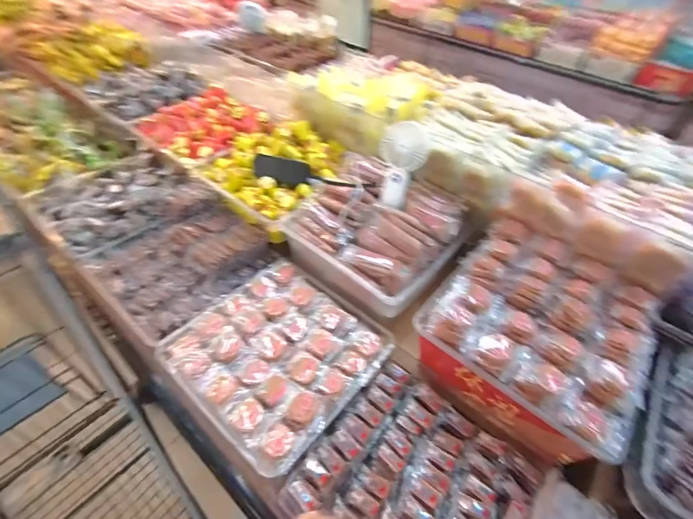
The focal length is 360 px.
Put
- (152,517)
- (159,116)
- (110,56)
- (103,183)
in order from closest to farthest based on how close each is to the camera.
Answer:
1. (152,517)
2. (103,183)
3. (159,116)
4. (110,56)

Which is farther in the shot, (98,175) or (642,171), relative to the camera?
(98,175)

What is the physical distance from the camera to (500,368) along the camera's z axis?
512 mm

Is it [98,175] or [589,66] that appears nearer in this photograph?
[98,175]

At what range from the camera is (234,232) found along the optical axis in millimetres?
790

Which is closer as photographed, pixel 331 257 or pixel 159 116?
pixel 331 257

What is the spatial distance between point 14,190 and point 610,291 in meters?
1.291

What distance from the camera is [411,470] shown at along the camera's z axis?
536 millimetres

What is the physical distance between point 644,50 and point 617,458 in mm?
2426

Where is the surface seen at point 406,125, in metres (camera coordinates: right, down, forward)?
(0.111, -0.248, 0.671)

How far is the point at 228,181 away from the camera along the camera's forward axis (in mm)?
836

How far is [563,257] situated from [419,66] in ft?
3.969

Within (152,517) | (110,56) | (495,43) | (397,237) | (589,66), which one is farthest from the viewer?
(495,43)

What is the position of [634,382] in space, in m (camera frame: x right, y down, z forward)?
(0.392, 0.167, 0.494)

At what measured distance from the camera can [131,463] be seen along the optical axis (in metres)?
0.853

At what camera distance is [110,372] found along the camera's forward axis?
91.5 centimetres

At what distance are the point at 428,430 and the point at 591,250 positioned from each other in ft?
1.392

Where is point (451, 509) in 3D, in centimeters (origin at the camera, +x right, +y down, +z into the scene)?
(14.5, 34.7, 50.2)

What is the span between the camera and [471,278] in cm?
60.1

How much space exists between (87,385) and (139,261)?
1.277 feet

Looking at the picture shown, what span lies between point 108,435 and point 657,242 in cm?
121.1

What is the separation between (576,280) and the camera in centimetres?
60.3

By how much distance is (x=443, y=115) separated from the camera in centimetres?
91.8
